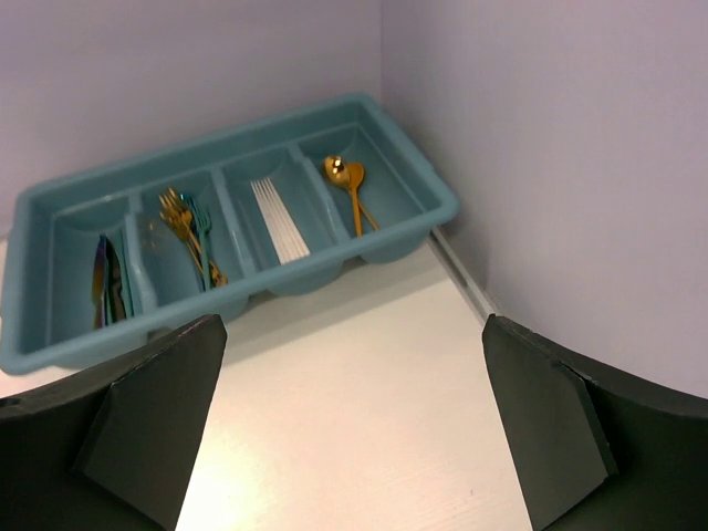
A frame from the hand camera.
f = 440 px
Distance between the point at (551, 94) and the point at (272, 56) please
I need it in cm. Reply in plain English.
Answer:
Roughly 41.3 centimetres in a straight line.
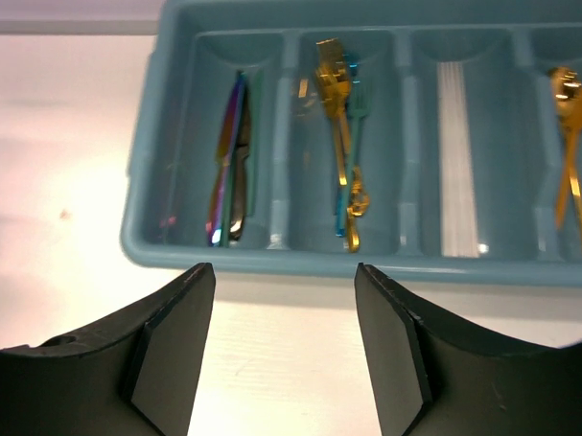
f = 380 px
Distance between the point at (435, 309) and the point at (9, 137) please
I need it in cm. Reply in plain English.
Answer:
Roughly 56.1 centimetres in a straight line.
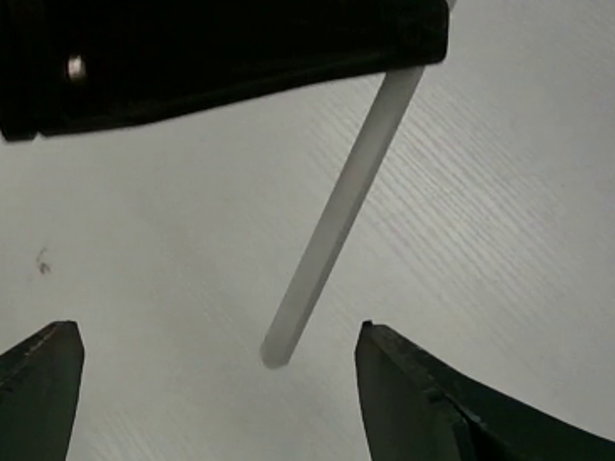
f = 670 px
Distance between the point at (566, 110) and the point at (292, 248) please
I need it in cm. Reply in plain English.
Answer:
Roughly 16.5 centimetres in a straight line.
